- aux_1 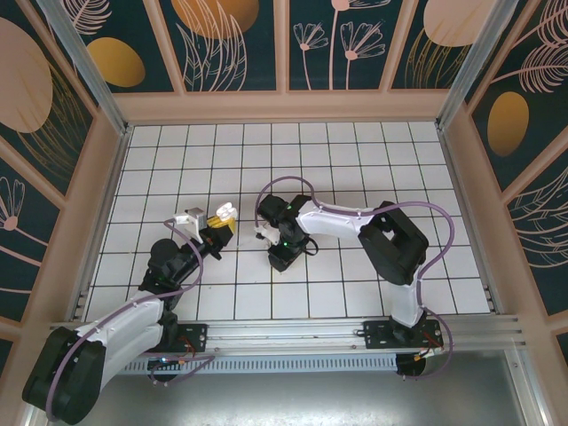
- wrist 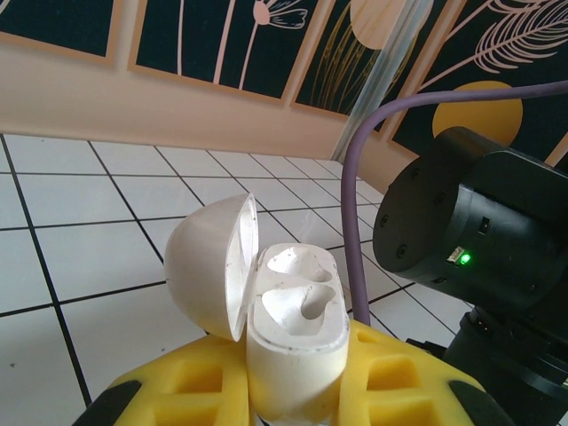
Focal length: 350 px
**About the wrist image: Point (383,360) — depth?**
7.0 cm

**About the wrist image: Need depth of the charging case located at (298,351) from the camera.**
6.2 cm

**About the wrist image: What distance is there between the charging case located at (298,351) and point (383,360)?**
2.0 cm

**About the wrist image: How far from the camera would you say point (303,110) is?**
80.4 cm

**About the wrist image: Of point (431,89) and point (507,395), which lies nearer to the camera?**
point (507,395)

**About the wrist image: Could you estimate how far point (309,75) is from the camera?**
75.6 cm

